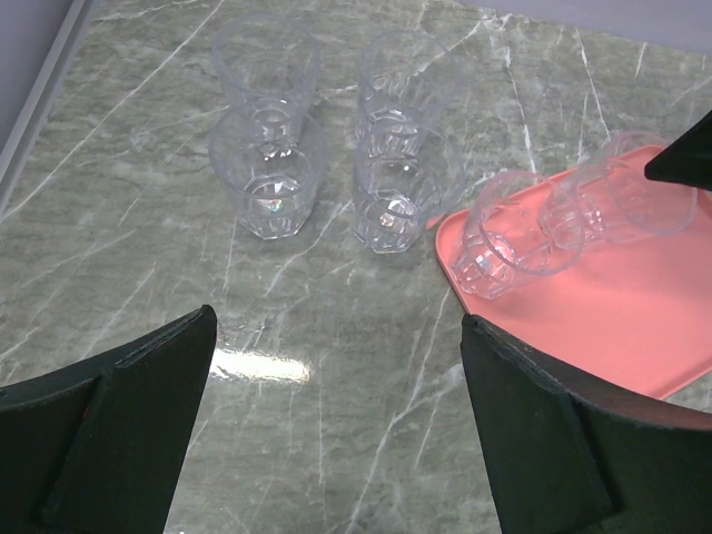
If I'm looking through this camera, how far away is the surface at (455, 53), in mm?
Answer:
Estimated at 488 mm.
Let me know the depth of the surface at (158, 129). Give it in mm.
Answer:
Somewhere near 404 mm.
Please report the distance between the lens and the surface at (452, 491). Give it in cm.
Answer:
Roughly 33.0 cm from the viewpoint.
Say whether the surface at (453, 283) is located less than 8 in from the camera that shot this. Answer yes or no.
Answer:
No.
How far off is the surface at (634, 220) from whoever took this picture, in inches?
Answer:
About 17.2 in from the camera.
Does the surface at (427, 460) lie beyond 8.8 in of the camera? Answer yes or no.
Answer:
Yes.
